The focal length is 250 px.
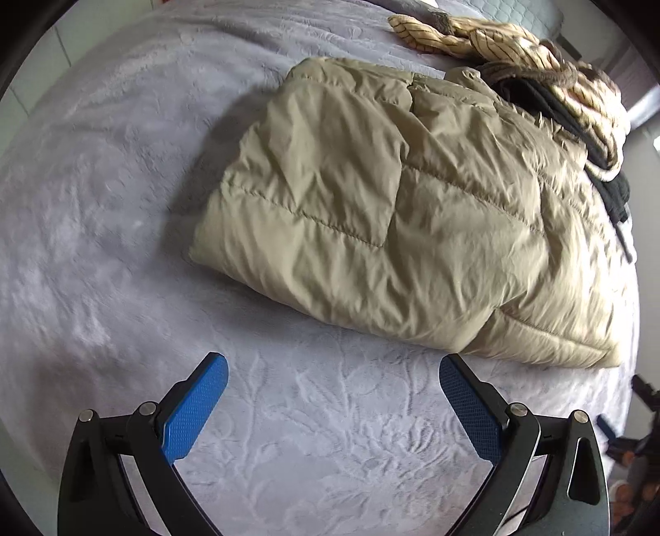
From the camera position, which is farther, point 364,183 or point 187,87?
point 187,87

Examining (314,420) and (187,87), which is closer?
(314,420)

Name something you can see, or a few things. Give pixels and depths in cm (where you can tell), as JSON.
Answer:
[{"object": "black garment", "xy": [549, 106]}, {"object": "cream striped garment", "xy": [494, 42]}, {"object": "lavender plush blanket", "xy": [124, 206], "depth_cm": 19.0}]

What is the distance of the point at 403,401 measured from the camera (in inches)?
7.40

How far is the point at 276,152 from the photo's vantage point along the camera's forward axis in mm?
150

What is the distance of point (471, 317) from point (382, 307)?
6.2 centimetres

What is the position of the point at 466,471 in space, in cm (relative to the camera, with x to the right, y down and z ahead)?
(13.0, 18.8, 17.1)

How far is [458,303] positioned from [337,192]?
103mm

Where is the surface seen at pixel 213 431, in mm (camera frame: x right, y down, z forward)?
(-96, 121, 160)

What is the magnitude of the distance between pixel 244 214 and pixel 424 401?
20.1 cm

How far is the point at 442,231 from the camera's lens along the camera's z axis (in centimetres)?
15.1

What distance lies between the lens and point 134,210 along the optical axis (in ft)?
0.629

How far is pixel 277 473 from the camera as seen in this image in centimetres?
15.8

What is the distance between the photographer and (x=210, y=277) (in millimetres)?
196

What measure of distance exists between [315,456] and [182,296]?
6.73 inches

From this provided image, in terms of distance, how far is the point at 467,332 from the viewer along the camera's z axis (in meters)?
0.148

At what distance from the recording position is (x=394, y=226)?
0.496 ft
